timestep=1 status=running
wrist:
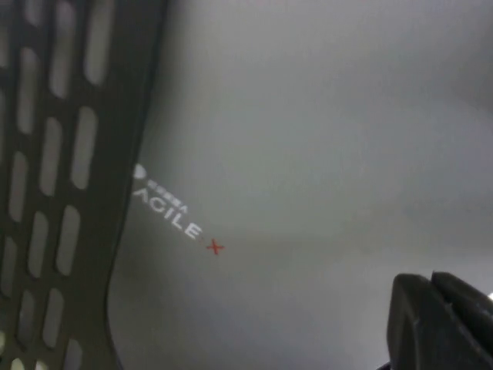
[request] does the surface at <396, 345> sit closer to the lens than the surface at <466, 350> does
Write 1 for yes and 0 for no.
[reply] 0
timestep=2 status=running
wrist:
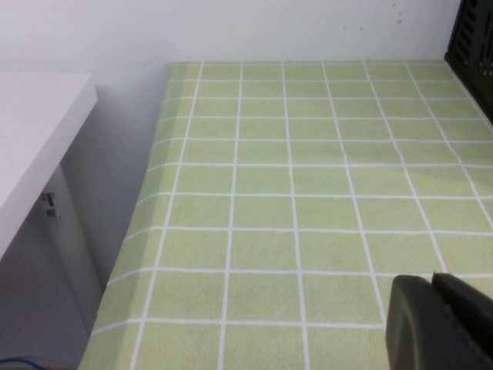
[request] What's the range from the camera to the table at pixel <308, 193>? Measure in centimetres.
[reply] 37.5cm
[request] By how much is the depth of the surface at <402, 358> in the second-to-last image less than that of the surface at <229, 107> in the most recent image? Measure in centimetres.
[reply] 37.7cm
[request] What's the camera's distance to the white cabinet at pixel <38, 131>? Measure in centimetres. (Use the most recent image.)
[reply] 43.2cm
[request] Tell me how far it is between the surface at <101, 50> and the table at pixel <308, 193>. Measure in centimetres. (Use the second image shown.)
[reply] 33.1cm
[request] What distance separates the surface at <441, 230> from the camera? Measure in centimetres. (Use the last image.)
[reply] 34.3cm
